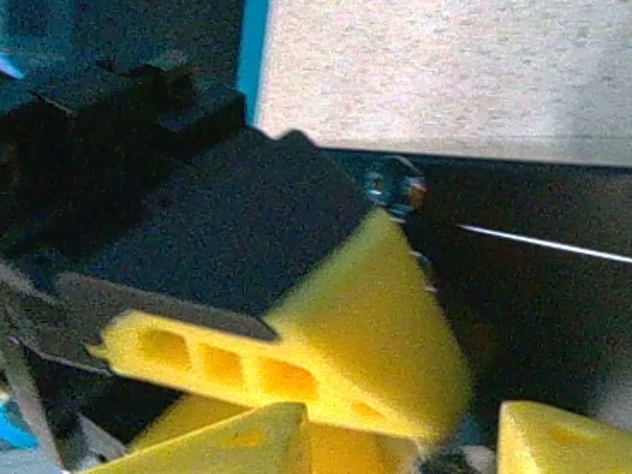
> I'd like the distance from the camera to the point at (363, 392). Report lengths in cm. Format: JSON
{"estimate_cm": 11.5}
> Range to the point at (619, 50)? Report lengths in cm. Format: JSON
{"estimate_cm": 30.2}
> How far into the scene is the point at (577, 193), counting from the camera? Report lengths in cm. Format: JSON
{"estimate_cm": 12.0}
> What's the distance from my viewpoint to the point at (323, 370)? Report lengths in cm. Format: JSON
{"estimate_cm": 11.4}
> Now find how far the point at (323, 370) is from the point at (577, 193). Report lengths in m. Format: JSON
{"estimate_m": 0.056}
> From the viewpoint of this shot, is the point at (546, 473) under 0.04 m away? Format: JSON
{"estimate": false}
